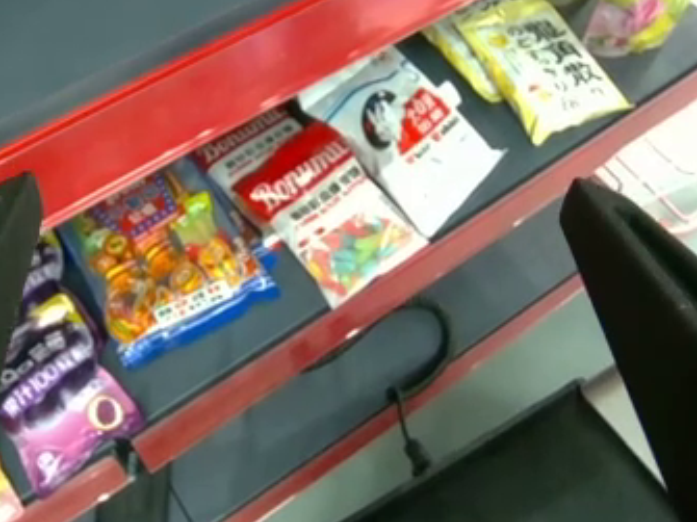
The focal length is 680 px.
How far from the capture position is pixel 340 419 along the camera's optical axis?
1128mm

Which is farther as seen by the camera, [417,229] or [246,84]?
[417,229]

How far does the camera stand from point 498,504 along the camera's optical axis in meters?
0.264

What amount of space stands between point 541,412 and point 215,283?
1.374 feet

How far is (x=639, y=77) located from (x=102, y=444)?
760mm

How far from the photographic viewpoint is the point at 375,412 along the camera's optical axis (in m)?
1.142

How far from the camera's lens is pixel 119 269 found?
0.638 meters

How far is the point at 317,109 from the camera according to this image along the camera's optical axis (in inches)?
29.09

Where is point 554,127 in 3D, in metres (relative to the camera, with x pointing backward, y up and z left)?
(-0.806, 0.153, -0.231)

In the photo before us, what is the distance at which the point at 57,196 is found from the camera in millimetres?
264

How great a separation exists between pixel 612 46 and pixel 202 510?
86.7cm

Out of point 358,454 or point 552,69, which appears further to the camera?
point 358,454

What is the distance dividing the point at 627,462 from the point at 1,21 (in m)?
0.318

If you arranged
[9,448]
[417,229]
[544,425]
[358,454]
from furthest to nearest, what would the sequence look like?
[358,454] > [417,229] > [9,448] > [544,425]

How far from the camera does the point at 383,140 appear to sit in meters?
0.738

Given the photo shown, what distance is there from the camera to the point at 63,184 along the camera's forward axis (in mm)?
263

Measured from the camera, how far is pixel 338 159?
71.3 cm

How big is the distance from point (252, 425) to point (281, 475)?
0.089 metres

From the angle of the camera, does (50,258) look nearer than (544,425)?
No

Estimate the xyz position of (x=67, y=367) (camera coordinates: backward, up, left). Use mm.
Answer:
(-608, -99, 262)

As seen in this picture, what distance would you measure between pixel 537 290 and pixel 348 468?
45.4cm

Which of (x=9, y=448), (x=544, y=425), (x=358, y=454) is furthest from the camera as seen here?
(x=358, y=454)

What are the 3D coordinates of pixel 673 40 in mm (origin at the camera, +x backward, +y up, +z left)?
(-922, 286, -414)
